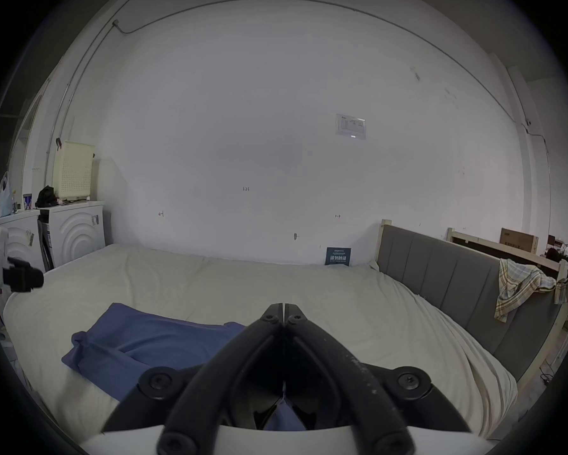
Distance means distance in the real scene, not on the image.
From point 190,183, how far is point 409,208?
1.600 metres

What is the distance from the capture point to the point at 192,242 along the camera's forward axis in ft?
3.767

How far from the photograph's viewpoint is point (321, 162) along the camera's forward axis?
1.098 meters

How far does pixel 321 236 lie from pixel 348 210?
25.5cm

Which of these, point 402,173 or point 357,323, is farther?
point 402,173

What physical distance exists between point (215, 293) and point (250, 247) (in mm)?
511

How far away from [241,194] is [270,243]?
36.6cm

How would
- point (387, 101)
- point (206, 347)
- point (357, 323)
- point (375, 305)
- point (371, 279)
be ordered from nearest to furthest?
point (206, 347)
point (357, 323)
point (375, 305)
point (371, 279)
point (387, 101)

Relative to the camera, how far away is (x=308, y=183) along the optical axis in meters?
1.117

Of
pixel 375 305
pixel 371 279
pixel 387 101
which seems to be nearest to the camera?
pixel 375 305

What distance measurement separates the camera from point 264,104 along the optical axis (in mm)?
1024

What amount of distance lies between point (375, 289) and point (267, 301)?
1.705 ft

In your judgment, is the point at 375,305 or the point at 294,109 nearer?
the point at 375,305

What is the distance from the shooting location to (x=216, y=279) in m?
0.804

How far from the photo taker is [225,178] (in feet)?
3.594

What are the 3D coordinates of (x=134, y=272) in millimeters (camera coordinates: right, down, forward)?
(-758, 227, 686)

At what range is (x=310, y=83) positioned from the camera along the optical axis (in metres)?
1.003

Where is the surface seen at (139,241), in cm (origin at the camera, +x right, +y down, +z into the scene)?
(-115.7, 11.0, 113.6)

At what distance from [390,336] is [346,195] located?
0.895m

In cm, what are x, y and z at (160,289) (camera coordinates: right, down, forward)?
(-51.9, 25.9, 61.4)

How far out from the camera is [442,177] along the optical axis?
112.3 centimetres

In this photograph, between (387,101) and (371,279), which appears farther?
(387,101)

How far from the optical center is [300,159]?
3.583 ft
